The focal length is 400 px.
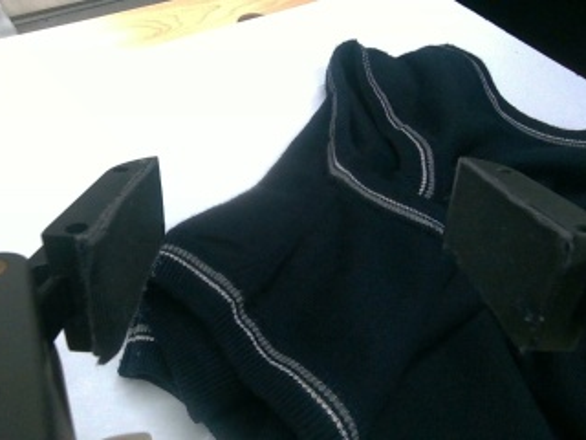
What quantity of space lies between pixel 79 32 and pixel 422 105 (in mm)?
336

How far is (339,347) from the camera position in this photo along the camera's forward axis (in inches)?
8.09

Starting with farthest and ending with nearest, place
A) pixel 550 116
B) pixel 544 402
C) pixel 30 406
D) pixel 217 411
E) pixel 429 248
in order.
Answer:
pixel 550 116, pixel 429 248, pixel 544 402, pixel 217 411, pixel 30 406

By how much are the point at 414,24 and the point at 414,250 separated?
13.05 inches

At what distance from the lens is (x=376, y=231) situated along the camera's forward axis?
26.4 cm

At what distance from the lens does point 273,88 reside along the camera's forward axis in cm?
35.0

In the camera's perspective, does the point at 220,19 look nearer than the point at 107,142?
No

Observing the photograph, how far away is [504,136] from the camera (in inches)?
13.16

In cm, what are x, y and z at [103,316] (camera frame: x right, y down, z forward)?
(-3.9, 2.0, 7.9)

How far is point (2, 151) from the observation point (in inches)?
10.27

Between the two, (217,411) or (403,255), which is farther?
(403,255)

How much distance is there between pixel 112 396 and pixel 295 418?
0.295 feet

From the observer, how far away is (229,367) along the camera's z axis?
0.598 feet

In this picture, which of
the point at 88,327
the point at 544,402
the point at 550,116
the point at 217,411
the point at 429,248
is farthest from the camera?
the point at 550,116

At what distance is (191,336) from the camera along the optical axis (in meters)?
0.186

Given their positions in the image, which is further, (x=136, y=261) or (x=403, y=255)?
(x=403, y=255)

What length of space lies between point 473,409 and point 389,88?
0.262 metres

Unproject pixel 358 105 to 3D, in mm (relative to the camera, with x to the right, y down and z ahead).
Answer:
(55, -97, 339)

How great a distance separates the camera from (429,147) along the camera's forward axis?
0.319m

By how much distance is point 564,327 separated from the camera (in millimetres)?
80

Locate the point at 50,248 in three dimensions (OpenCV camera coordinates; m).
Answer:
(-0.045, 0.005, 0.072)

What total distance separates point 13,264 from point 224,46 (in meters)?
0.351

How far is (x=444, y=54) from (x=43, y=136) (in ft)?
1.189
